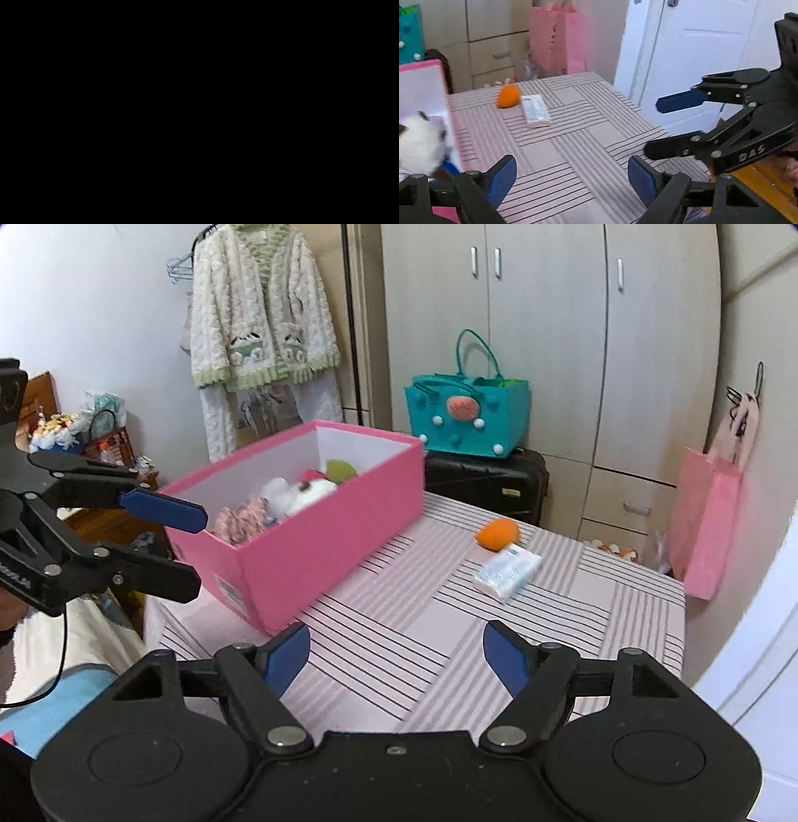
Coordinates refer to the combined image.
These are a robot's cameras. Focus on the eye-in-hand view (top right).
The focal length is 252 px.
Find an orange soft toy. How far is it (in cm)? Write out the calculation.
Pixel: (508, 95)
Endpoints: (508, 84), (508, 107)
Size in the image = 107 − 84 = 23 px
True size ≈ 4.5 cm
Depth = focal length × true size / size in the image = 252 × 4.5 / 23 = 49.3 cm
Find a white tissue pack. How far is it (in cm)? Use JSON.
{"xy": [535, 111], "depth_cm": 44.5}
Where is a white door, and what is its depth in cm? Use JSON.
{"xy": [701, 11], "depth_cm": 85.1}
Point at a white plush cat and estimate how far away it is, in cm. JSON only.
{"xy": [415, 143], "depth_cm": 27.0}
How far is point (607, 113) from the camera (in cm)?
50.3
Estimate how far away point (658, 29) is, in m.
0.801
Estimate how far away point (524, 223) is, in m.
0.282
